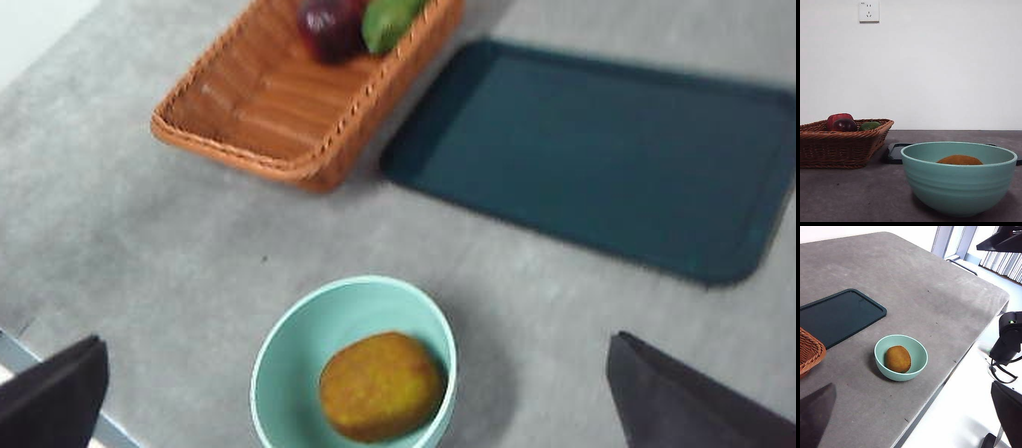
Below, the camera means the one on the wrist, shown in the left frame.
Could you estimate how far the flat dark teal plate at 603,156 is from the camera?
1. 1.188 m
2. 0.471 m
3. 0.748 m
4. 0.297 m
2. 0.471 m
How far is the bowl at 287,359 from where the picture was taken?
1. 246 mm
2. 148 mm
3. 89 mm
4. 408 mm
4. 408 mm
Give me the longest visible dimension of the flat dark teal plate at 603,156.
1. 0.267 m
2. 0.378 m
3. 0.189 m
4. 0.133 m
1. 0.267 m
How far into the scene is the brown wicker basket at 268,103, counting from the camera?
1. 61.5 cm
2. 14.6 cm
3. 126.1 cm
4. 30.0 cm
1. 61.5 cm
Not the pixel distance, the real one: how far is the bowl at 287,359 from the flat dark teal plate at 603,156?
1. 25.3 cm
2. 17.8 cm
1. 25.3 cm
